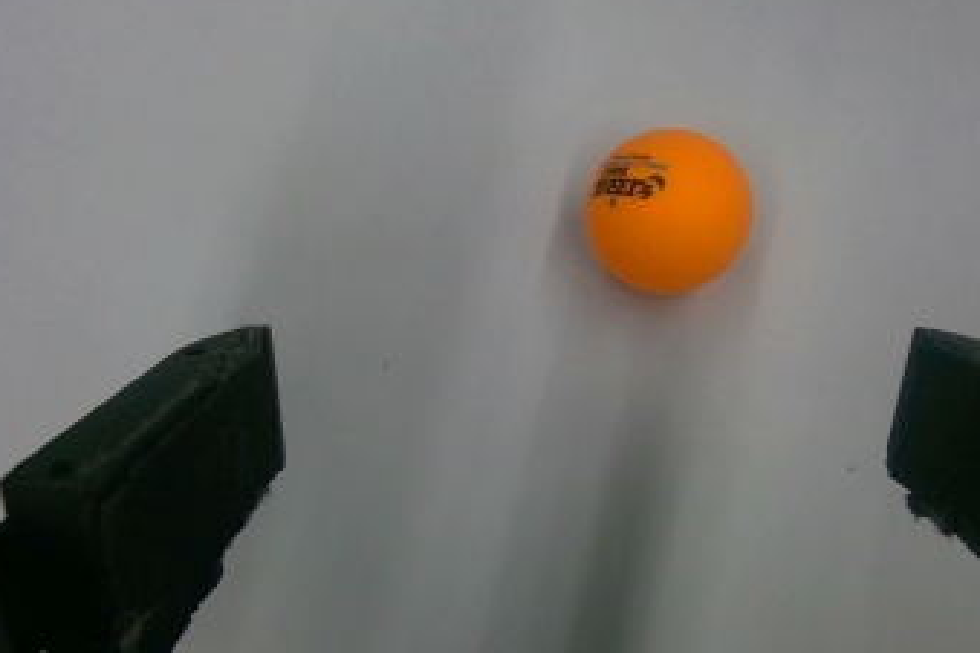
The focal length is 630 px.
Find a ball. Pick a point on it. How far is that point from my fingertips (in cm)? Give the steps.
Where the fingertips would meet: pixel (582, 348), depth ≈ 11.4 cm
Ball: pixel (669, 212), depth ≈ 14.0 cm
Forward = object depth - fingertip depth = 14.0 - 11.4 = 2.6 cm
Right of the fingertips ≈ 2.2 cm
Down from the fingertips ≈ -2.9 cm
Total distance = sqrt(forward^2 + right^2 + down^2) = sqrt(2.6^2 + 2.2^2 + (-2.9)^2) = 4.5 cm
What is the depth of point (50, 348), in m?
0.197
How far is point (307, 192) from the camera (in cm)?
19.5
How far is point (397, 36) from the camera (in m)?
0.201
